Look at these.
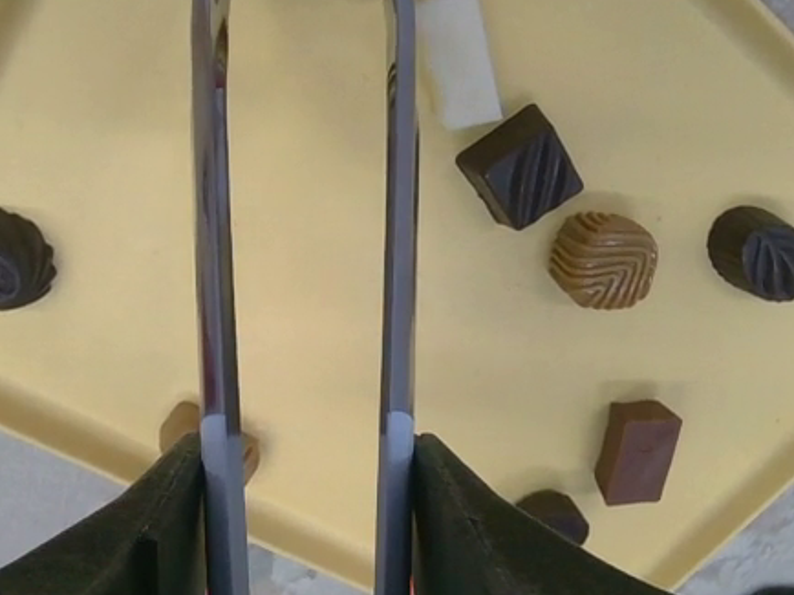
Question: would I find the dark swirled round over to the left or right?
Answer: right

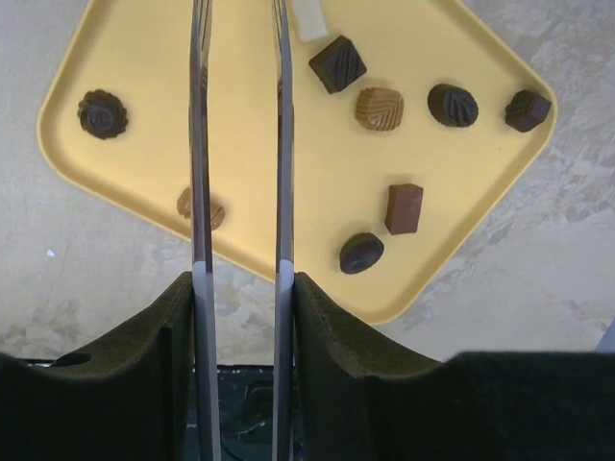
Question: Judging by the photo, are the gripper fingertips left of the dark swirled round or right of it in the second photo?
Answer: right

